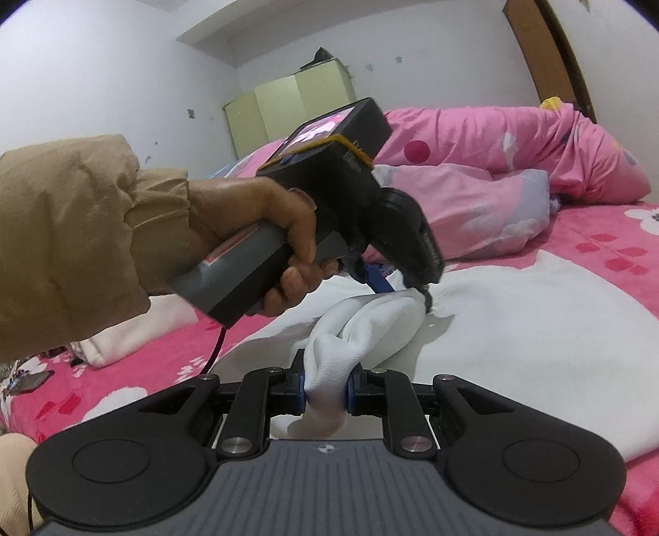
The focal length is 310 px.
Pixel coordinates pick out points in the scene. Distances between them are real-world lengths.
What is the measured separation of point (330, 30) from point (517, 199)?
2.741 metres

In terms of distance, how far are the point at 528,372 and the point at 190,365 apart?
0.331 m

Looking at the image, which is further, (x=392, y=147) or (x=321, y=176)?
(x=392, y=147)

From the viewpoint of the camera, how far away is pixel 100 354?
0.363 metres

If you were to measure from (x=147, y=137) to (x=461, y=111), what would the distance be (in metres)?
1.749

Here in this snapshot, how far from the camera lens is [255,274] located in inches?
5.79

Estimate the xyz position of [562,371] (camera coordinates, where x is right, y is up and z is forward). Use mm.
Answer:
(120, -46, 116)

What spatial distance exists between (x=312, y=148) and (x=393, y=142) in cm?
40.0

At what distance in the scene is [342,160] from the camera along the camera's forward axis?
15.4 centimetres

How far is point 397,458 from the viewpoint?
0.049 metres

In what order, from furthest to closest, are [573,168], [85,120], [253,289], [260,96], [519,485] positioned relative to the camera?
[260,96] > [85,120] > [573,168] > [253,289] > [519,485]

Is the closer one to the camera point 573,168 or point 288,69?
point 573,168

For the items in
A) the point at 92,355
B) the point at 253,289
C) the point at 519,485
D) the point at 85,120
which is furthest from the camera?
the point at 85,120

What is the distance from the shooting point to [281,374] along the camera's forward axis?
8.7 centimetres

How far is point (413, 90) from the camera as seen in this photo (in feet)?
7.077

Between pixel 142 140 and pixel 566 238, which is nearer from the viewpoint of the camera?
pixel 566 238

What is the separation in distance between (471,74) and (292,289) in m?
2.800

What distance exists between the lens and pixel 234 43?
231.1 cm

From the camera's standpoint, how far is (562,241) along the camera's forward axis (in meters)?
0.372

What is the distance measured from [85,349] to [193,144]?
6.356ft

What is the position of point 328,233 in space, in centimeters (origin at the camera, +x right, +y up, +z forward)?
(0.1, 2.8, 18.3)

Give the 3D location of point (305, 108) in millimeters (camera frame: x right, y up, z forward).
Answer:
(-160, 1304, 2064)

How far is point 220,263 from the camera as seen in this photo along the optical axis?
140 millimetres
